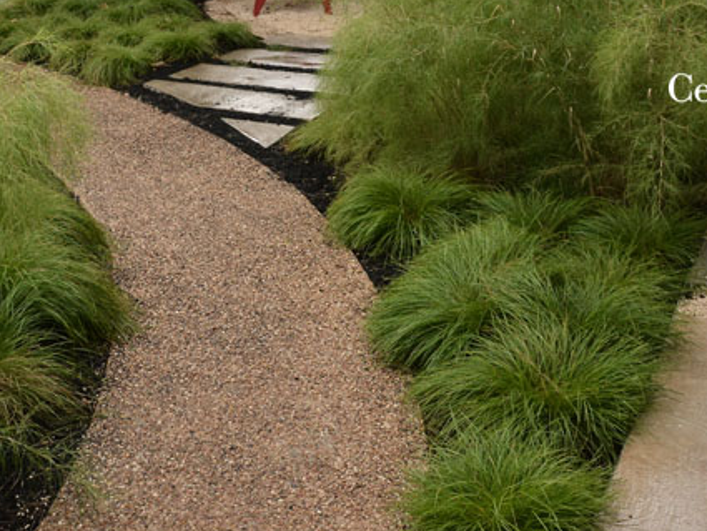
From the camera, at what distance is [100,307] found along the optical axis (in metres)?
3.59

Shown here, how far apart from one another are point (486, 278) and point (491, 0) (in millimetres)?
1280

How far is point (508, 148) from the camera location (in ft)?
15.0

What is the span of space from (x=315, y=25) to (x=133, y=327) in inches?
180

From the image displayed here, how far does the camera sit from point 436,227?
13.8ft

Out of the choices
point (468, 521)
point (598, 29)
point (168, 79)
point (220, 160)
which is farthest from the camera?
point (168, 79)

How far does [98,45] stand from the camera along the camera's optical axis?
6.55 meters

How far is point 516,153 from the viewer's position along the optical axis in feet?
14.9

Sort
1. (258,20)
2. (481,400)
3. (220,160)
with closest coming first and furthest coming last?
(481,400) → (220,160) → (258,20)

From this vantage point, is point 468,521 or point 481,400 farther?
point 481,400

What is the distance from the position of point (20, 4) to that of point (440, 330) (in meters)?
5.41

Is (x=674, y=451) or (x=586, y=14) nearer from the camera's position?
(x=674, y=451)

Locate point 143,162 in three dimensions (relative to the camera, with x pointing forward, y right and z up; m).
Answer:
(5.15, -1.05, 0.51)

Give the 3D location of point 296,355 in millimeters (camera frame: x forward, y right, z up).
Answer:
(3551, -193, -305)

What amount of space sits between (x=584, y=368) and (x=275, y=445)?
3.09 ft

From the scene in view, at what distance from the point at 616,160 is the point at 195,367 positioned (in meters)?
2.05

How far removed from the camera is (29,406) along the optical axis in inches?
122

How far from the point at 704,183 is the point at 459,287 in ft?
5.39

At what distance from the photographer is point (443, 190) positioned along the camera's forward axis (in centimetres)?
433

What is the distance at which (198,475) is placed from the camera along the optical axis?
9.64ft

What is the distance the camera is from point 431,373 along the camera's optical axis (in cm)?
331

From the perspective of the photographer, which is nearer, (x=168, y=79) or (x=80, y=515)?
(x=80, y=515)

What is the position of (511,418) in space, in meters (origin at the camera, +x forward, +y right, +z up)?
(2.98, 0.44, -0.43)
